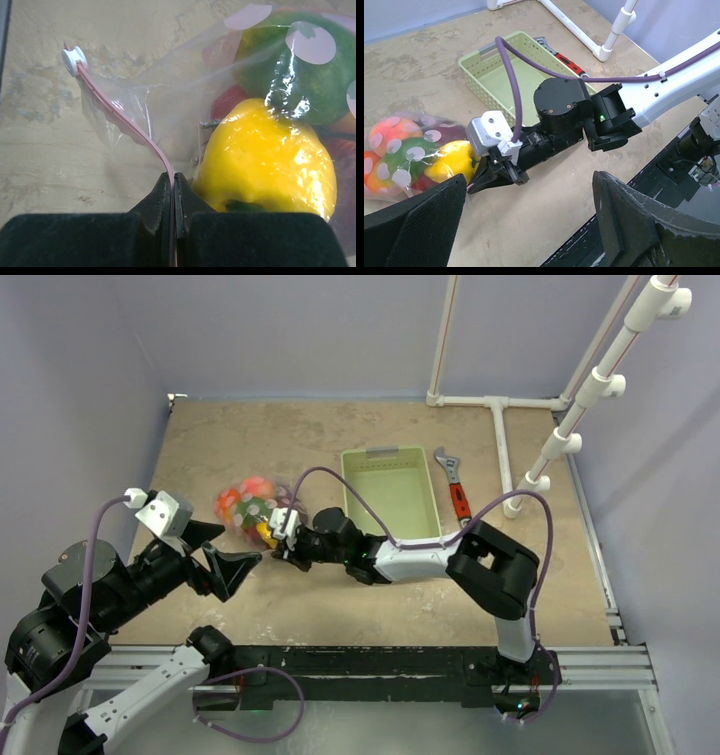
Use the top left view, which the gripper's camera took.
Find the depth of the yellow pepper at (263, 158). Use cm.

~10.8 centimetres

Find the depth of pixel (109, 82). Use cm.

~28.8 centimetres

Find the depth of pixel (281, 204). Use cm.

~10.2 centimetres

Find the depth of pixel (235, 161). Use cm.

~10.8 centimetres

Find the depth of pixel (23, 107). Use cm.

~26.9 centimetres

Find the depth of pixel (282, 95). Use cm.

~11.8 centimetres

